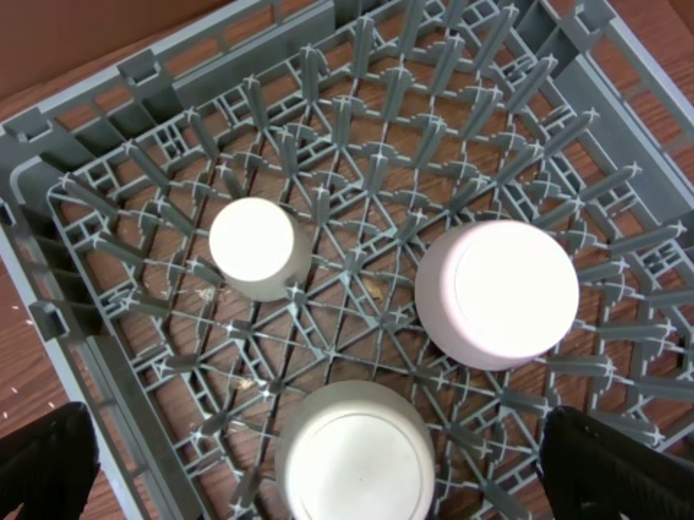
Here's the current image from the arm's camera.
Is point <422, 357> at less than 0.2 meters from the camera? no
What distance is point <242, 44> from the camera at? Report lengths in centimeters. about 39.8 centimeters
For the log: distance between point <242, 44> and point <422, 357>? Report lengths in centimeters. about 31.2 centimeters
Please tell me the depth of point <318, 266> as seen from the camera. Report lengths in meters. about 0.421 meters
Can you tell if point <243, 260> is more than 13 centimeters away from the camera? yes
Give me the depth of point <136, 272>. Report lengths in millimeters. about 407 millimeters
